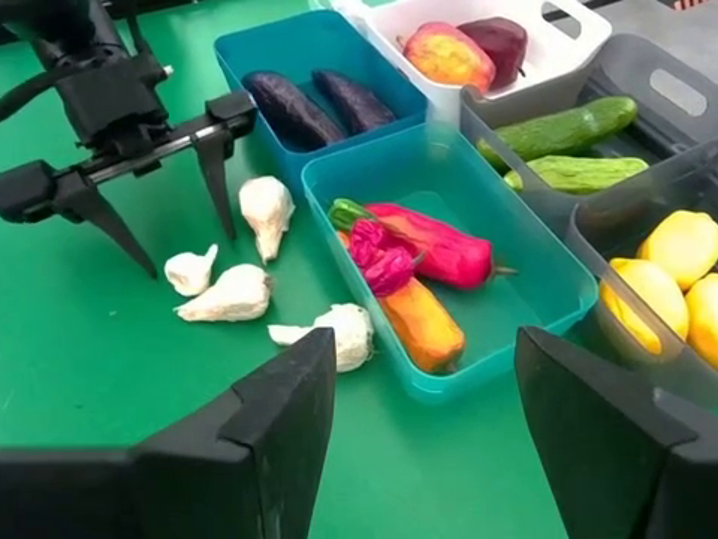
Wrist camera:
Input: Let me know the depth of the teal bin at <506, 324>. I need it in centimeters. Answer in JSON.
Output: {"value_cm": 33.9}
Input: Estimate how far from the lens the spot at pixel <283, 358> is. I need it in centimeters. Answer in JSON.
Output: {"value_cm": 8.9}
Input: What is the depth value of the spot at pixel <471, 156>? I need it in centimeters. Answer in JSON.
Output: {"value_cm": 36.0}
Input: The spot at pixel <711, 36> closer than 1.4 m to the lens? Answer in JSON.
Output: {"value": false}
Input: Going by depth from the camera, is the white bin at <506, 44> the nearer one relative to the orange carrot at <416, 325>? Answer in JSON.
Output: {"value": false}
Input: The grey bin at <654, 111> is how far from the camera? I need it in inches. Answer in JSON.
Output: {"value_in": 16.4}
